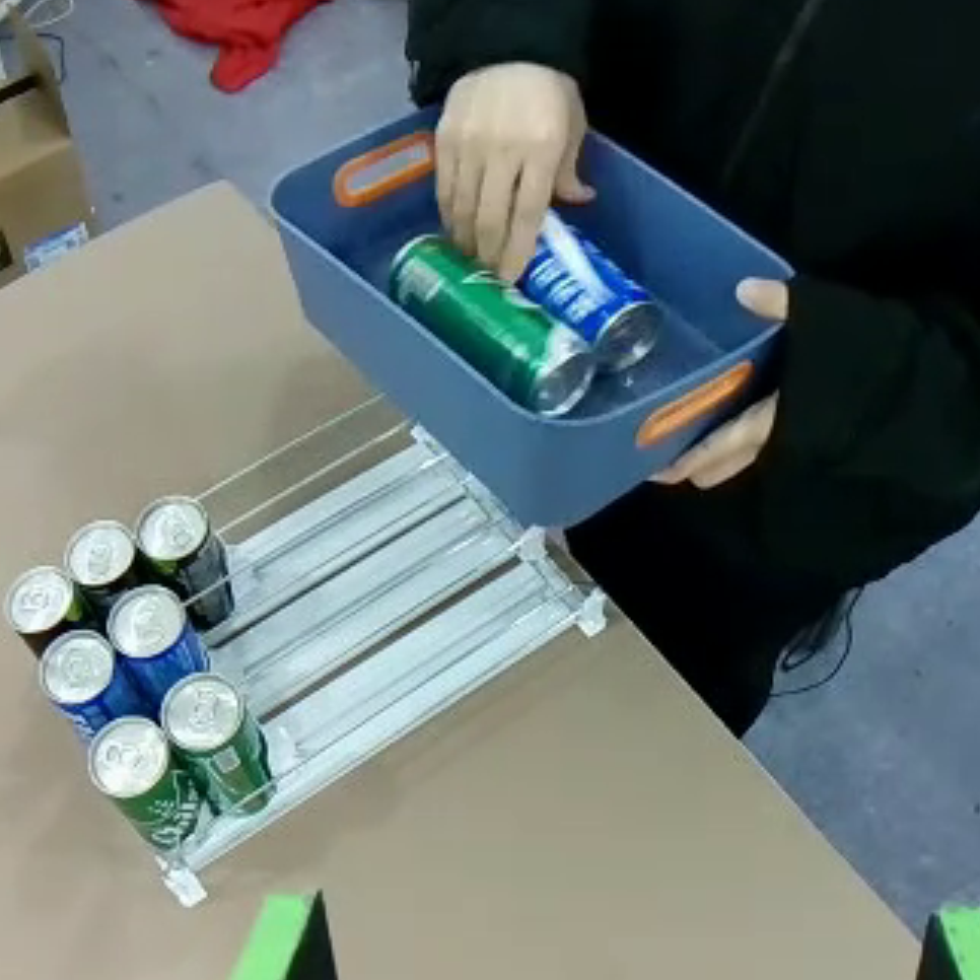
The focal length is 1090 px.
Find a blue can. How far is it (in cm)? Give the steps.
Position in the image: (570, 275)
Endpoints: (536, 245), (649, 352)
Apparent size = sqrt((649 - 536)^2 + (352 - 245)^2) = 156 px
True size ≈ 9.3 cm
Depth = focal length * true size / apparent size = 1090 * 9.3 / 156 = 65.0 cm
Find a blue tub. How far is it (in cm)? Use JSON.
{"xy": [348, 208], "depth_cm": 65.2}
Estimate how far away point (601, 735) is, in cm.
80.5
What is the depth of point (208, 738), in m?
0.628
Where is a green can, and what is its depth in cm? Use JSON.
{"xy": [537, 360], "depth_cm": 59.2}
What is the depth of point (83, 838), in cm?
72.7
